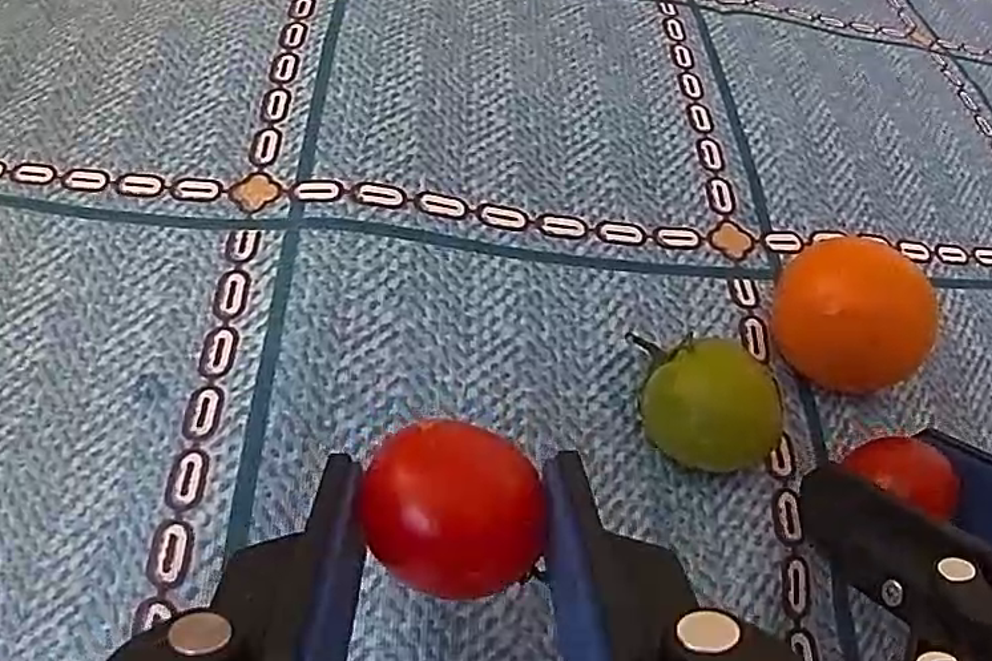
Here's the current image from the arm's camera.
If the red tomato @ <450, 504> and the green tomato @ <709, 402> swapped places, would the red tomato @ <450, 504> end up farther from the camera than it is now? yes
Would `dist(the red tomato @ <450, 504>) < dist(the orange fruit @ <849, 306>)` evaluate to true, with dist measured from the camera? yes
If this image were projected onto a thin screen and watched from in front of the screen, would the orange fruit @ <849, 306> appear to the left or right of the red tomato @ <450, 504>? right
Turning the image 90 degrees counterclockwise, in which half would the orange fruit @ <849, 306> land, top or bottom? top
